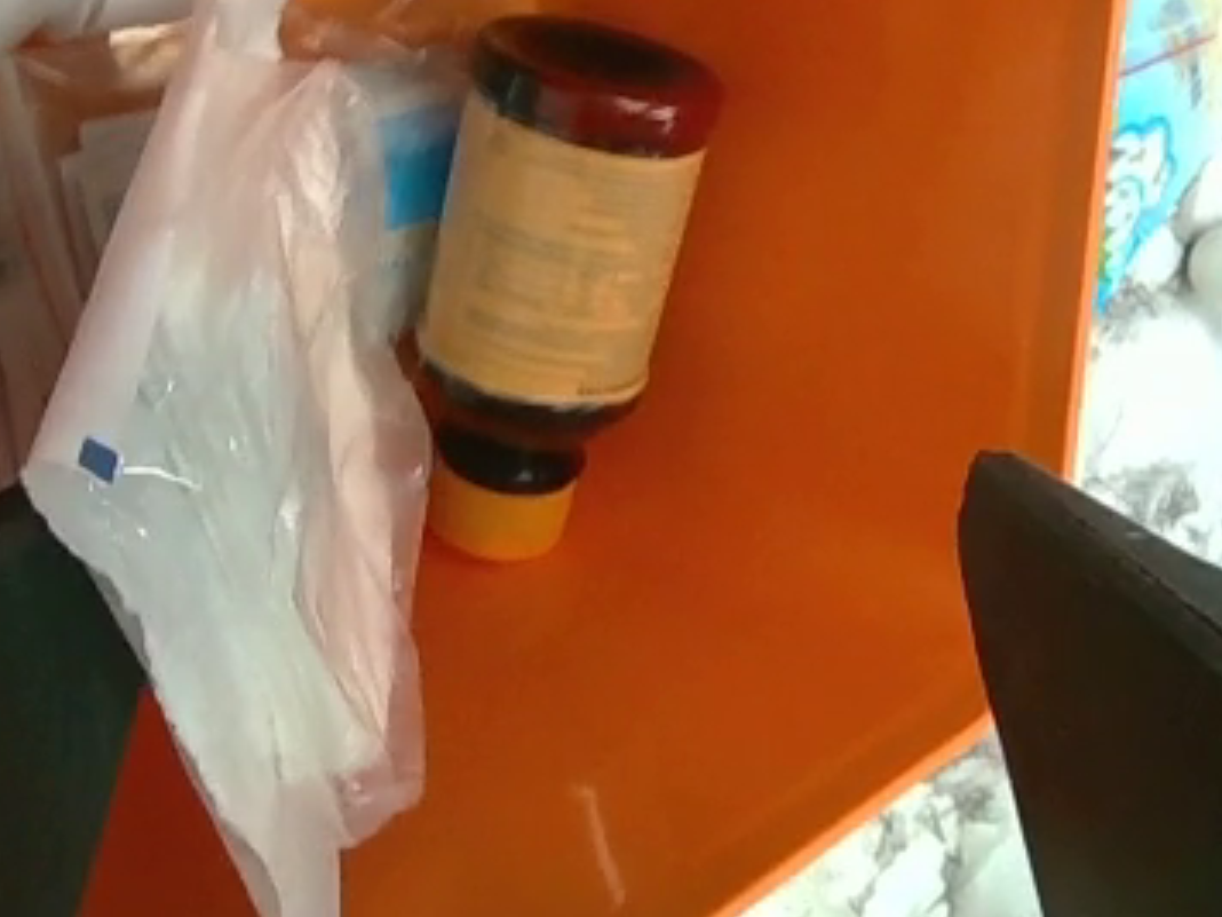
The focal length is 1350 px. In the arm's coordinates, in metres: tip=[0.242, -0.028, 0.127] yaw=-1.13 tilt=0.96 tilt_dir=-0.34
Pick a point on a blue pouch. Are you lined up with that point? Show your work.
Blue pouch: pixel (1196, 22)
Going straight down, the gripper lands at: (104, 311)
Offset right in the image ≈ 0.400 m
Offset up in the image ≈ 0.036 m
Image right, in the arm's axes = (cos(yaw), sin(yaw)) = (cos(-1.13), sin(-1.13)) = (0.427, -0.904)
Image up, in the arm's axes = (-sin(yaw), cos(yaw)) = (0.904, 0.427)
Move = offset right · image right + offset up · image up = 0.400 · (0.427, -0.904) + 0.036 · (0.904, 0.427) = (0.203, -0.346) m
Goal = tip + move = (0.242, -0.028) + (0.203, -0.346) = (0.445, -0.374) m
Distance to move = √(0.203² + (-0.346)²) = 0.401 m
Lined up (within 0.02 m)? 0.401 ≥ 0.02, so no
